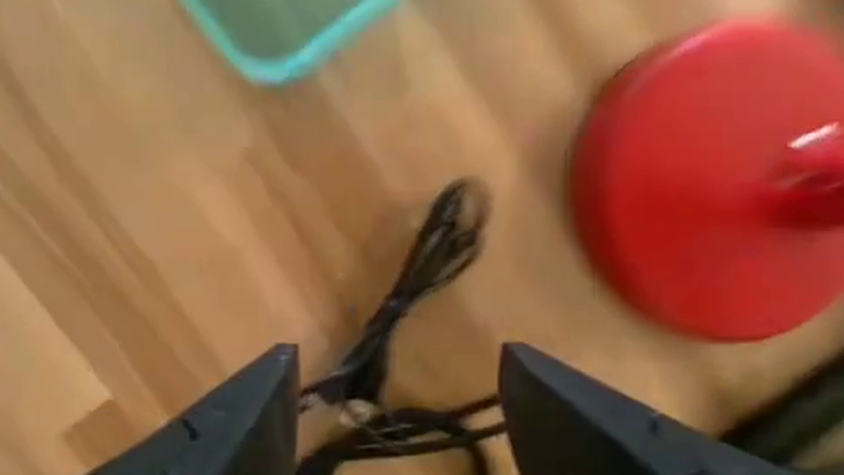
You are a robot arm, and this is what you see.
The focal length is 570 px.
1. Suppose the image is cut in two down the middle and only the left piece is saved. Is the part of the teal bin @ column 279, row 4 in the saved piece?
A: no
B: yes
B
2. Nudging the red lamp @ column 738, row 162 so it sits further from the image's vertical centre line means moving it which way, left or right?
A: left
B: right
B
